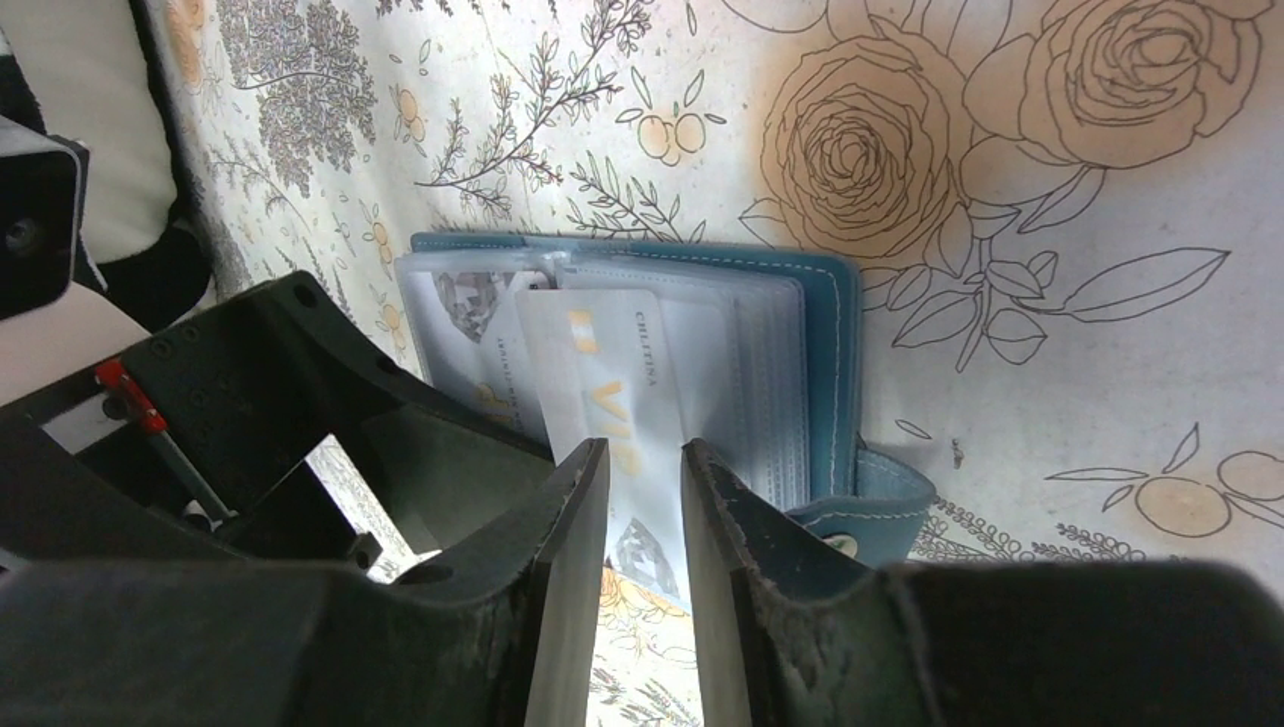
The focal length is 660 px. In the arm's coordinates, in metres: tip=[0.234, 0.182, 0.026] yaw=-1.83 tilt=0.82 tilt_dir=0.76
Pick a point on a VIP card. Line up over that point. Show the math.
VIP card: at (621, 380)
Where the gripper would land: (673, 433)
Offset right in the image ≈ -0.017 m
Offset up in the image ≈ 0.009 m
Image right, in the arm's axes = (cos(yaw), sin(yaw)) = (cos(-1.83), sin(-1.83)) = (-0.256, -0.967)
Image up, in the arm's axes = (-sin(yaw), cos(yaw)) = (0.967, -0.256)
Move = offset right × image right + offset up × image up = -0.017 × (-0.256, -0.967) + 0.009 × (0.967, -0.256) = (0.013, 0.014) m
Goal = tip + move = (0.234, 0.182) + (0.013, 0.014) = (0.247, 0.196) m
Length of the move = √(0.013² + 0.014²) = 0.019 m
Lined up before moving (within 0.02 m)? 0.019 < 0.02, so yes
